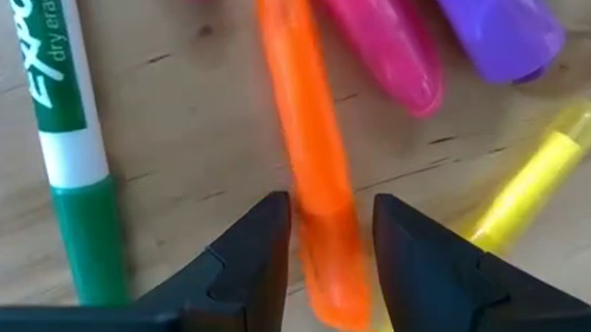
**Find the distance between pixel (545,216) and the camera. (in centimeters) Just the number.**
12.3

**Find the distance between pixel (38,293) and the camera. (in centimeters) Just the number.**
10.6

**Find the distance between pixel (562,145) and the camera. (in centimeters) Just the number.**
10.9

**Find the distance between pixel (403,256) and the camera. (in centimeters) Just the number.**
8.5

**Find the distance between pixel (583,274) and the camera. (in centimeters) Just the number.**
13.5

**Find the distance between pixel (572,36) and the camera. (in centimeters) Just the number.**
10.2

